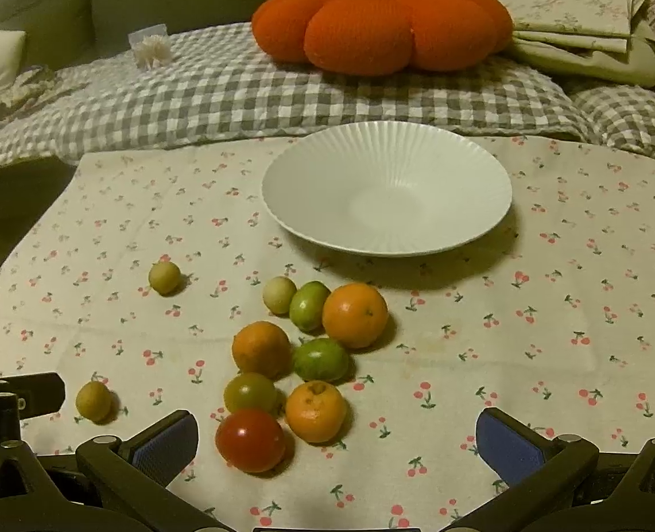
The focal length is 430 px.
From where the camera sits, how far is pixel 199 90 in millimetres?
523

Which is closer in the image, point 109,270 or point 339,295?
point 339,295

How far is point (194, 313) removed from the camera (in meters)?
0.316

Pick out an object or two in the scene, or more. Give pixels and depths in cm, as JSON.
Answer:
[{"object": "red tomato", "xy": [252, 441], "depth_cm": 20.6}, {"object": "cherry-print cloth", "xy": [595, 280], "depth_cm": 29.5}, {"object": "white bowl", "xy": [387, 142], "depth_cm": 42.1}]

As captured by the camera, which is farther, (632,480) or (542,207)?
(542,207)

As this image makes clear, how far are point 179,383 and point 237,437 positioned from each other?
8.3 cm

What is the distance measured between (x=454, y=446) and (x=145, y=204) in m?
0.392

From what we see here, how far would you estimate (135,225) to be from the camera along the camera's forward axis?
41.2 cm

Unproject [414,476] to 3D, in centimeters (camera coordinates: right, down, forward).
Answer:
(4.7, 11.3, 20.7)

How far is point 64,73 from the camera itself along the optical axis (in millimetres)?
925

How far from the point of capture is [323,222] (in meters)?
0.349

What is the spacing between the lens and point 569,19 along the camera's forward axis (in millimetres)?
510

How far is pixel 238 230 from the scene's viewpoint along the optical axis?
382 mm

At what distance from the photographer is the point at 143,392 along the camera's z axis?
267 mm

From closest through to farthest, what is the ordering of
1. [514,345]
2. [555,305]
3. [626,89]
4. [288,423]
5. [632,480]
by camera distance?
[632,480] < [288,423] < [514,345] < [555,305] < [626,89]

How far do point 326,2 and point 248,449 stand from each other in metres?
0.504

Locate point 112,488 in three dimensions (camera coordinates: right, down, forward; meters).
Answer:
(-0.041, 0.040, 0.064)

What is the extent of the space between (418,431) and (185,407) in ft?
0.485
